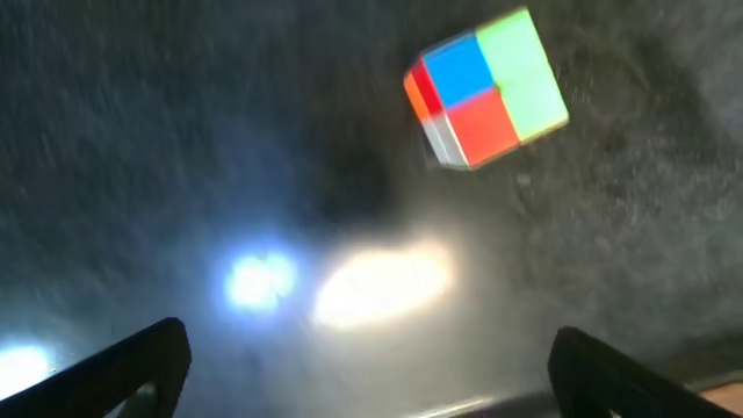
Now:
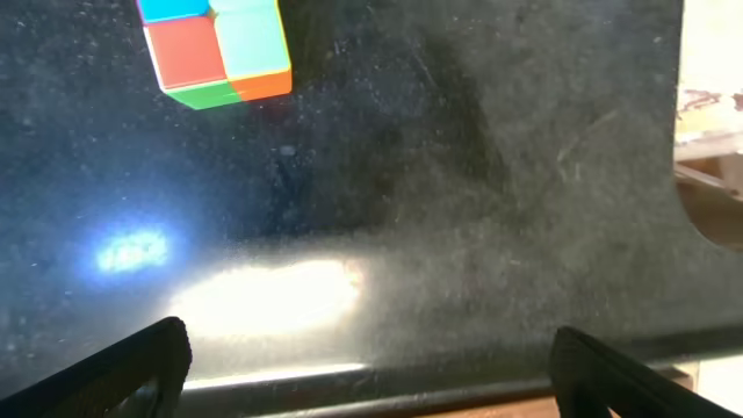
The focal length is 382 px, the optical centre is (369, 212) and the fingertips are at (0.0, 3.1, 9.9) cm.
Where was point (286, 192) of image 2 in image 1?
[529, 216]
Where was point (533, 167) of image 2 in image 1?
out of view
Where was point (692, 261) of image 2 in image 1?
out of view
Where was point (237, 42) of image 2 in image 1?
[523, 105]
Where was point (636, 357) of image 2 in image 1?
out of view
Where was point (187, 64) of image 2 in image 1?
[483, 136]
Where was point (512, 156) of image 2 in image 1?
[740, 131]
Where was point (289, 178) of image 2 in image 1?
[530, 204]
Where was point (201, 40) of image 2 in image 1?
[492, 111]
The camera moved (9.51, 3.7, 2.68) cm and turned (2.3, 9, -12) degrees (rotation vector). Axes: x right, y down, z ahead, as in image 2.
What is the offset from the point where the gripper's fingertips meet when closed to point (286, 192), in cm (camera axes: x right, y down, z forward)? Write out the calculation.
In image 1: (529, 216)
Lens distortion: small
Corrected for the turn = (529, 216) rotated by (-2.3, -9, 12) degrees = (457, 256)
Parallax in x = 457 - 286 = 171 px
Pixels from centre = 457 - 369 = 88 px
Depth = (focal length * move right - pixels from centre * move ahead) / parallax = (382 * 9.51 - 88 * 2.68) / 171 = (3632.82 - 235.84) / 171 = 3396.98 / 171 = 19.9 cm
Right of the camera = (x - centre x) * depth / focal length = (286 - 369) * 19.9 / 382 = -4.3 cm
Down from the camera = (y - centre y) * depth / focal length = (192 - 212) * 19.9 / 382 = -1.0 cm
From the fingertips = (right, down, depth) - fingertips = (-4.3, -1.0, 19.9) - (0.0, 3.1, 9.9) = (-4.3, -4.1, 10.0) cm
If I closed now, would that point be between the fingertips? no
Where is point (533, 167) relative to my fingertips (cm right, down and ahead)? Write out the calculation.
In image 1: out of view, so can't triangulate
Depth by eye ≈ 21.9 cm
Right of the camera = (x - centre x) * depth / focal length = (533 - 369) * 21.9 / 382 = 9.4 cm
Down from the camera = (y - centre y) * depth / focal length = (167 - 212) * 21.9 / 382 = -2.6 cm
From the fingertips = (right, down, depth) - fingertips = (9.4, -2.6, 21.9) - (0.0, 3.1, 9.9) = (9.4, -5.7, 12.0) cm
If I closed now, would that point be between the fingertips? no
